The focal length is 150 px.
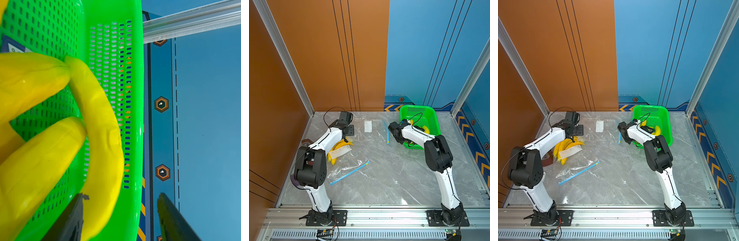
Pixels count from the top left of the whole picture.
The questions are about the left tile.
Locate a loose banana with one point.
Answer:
[105, 137]

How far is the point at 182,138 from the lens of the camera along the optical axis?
1.386 feet

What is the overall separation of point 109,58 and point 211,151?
35.2 cm

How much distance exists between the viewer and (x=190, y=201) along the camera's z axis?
1.344 ft

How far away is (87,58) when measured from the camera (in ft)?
0.81

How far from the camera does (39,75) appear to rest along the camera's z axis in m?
0.10

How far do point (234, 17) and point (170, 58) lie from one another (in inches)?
6.85

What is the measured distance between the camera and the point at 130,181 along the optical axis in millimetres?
208

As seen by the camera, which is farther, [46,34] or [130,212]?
[130,212]

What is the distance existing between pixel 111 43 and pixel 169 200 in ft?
0.75

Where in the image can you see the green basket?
(139, 103)

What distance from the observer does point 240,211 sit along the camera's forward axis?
0.37 meters

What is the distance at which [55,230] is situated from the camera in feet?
0.22

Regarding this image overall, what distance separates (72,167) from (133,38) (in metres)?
0.21

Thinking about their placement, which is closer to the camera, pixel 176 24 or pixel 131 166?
pixel 131 166

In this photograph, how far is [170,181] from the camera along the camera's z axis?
43.0 cm

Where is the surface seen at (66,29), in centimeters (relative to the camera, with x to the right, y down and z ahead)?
(-7.6, -11.9, 20.3)

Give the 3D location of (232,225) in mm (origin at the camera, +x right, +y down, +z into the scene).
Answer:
(286, 248, 373)

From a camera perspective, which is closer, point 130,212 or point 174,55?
point 130,212
